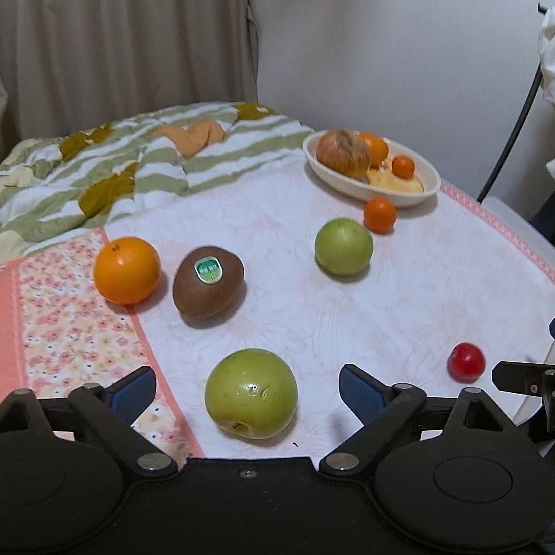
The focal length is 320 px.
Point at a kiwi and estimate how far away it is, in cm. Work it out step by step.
Location: (209, 276)
Endpoints: (193, 317), (221, 248)
Size in pixels = √((221 − 193)² + (317 − 248)²) = 74 px
True size ≈ 5.7 cm
Distance from the camera = focal length × true size ÷ size in pixels = 320 × 5.7 ÷ 74 = 24.6 cm
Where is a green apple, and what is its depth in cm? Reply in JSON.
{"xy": [249, 395], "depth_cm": 16.1}
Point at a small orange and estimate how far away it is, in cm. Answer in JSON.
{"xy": [126, 274], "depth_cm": 23.1}
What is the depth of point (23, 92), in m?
0.806
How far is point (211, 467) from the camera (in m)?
0.061
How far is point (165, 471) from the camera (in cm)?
5.9
